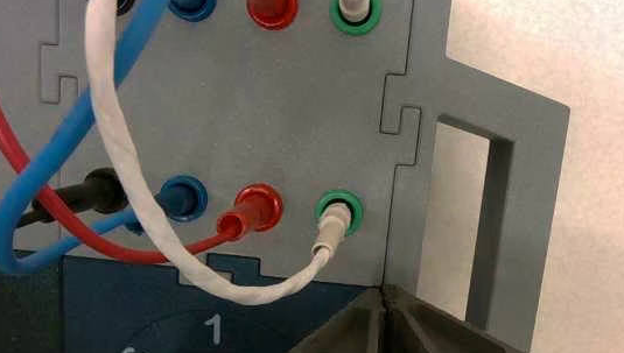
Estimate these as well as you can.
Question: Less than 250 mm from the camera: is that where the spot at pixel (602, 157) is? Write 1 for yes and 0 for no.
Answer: 1

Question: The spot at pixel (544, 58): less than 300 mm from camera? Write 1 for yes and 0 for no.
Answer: 1

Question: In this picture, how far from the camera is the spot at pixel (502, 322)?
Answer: About 140 mm.

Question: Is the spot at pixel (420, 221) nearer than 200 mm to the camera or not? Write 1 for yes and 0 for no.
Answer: 1

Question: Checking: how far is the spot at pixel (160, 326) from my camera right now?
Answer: About 154 mm.

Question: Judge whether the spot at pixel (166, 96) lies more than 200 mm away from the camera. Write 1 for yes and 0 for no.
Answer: 0

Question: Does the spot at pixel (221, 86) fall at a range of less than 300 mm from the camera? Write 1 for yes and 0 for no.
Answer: 1

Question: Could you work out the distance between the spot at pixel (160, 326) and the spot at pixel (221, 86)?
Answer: About 75 mm.

